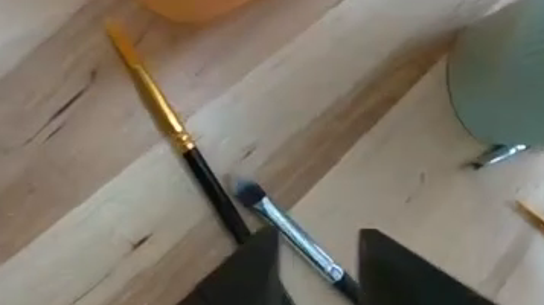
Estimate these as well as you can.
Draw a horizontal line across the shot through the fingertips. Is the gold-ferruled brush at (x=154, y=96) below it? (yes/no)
no
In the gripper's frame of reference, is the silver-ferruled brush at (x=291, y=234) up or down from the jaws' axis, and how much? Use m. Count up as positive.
-0.02
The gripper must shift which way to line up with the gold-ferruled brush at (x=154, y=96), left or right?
left
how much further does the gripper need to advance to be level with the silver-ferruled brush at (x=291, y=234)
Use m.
0.05
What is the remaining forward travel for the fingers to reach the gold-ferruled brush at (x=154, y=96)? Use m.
0.05
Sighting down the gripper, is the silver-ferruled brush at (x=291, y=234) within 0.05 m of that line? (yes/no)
yes
